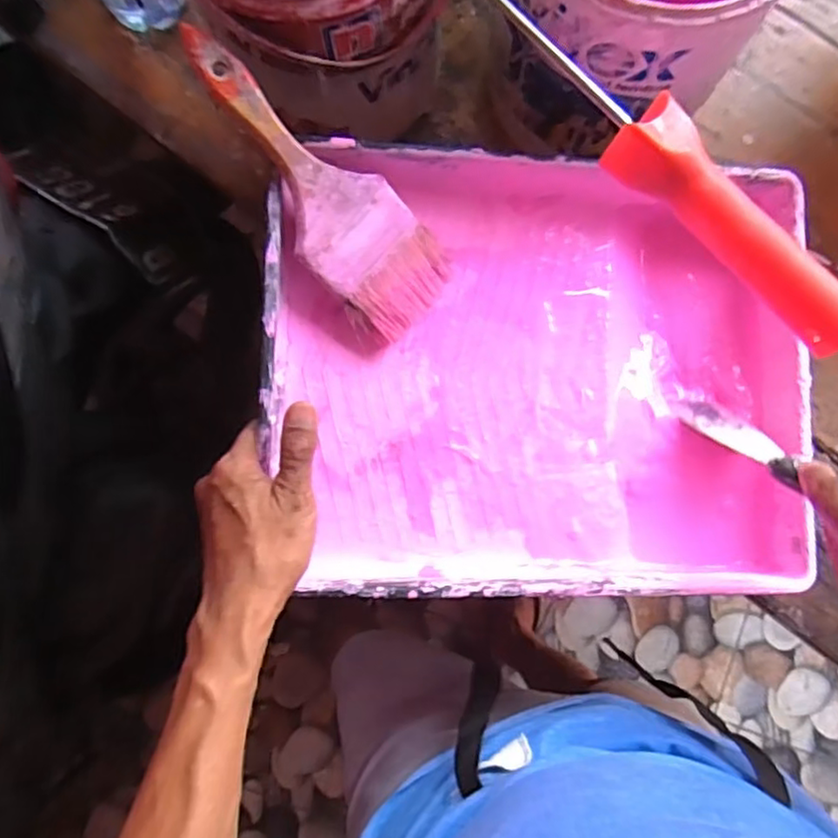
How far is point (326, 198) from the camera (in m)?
0.388
